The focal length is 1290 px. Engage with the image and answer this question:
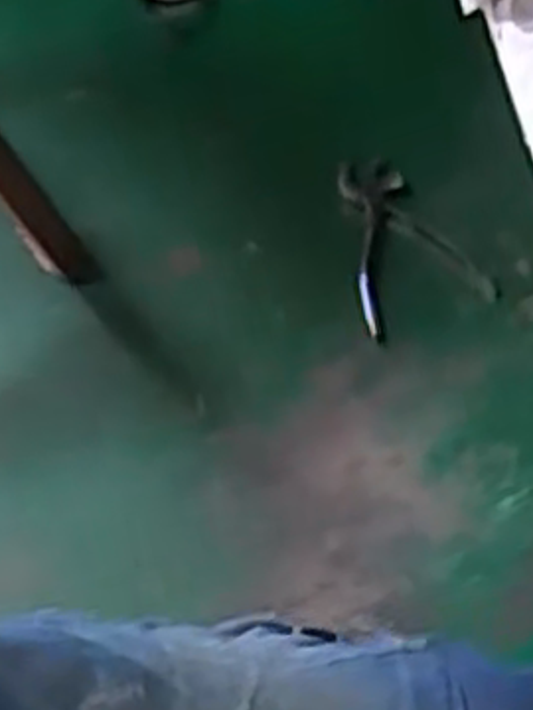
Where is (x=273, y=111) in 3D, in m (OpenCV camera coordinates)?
(0.007, -0.222, 1.248)

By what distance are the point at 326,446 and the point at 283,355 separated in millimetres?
90

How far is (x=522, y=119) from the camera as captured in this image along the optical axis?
1.448 feet

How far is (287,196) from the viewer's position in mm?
1244

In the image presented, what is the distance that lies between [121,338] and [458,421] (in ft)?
1.025

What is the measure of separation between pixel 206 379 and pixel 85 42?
1.353 feet

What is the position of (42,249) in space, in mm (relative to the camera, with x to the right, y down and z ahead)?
(-198, -90, 1172)

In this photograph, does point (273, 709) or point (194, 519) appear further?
point (194, 519)

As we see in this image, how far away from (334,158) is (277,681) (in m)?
0.818

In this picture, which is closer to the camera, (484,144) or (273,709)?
(273,709)

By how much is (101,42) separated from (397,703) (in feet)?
3.174

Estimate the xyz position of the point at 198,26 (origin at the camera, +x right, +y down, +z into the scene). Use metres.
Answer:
(-0.066, -0.313, 1.316)

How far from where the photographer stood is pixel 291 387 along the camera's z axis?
1.114 meters

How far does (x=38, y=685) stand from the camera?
457 millimetres

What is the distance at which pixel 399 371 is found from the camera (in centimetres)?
110.9

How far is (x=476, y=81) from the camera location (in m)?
1.161

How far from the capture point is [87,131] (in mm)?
1300

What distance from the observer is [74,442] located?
3.608ft

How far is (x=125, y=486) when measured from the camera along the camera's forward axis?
1091mm

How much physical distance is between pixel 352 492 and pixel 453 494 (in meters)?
0.083
